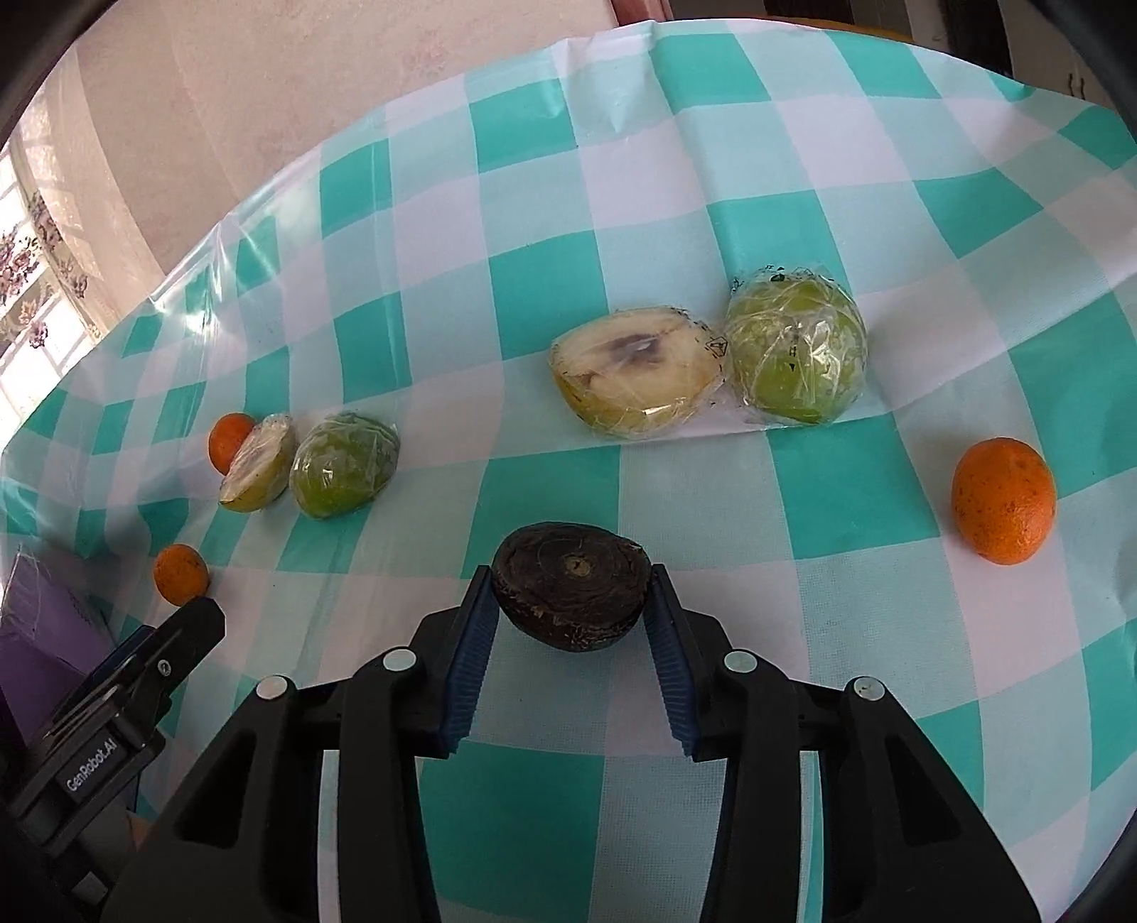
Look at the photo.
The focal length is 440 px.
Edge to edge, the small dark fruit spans 40 millimeters.
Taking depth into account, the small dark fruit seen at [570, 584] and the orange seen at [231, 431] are 262 millimeters apart.
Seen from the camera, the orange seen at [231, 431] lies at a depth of 226 millimeters.
